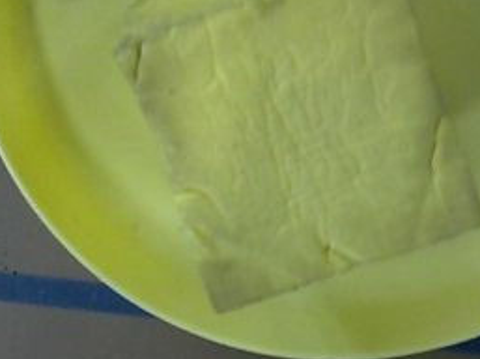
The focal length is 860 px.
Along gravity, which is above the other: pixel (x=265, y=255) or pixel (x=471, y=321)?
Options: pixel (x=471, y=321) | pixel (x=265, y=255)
pixel (x=265, y=255)
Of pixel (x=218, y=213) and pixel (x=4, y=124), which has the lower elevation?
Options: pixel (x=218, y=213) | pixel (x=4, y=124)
pixel (x=4, y=124)
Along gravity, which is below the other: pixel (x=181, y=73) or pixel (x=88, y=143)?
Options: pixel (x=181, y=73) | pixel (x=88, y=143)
pixel (x=88, y=143)
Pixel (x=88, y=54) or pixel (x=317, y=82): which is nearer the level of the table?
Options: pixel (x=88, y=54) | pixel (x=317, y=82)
pixel (x=88, y=54)
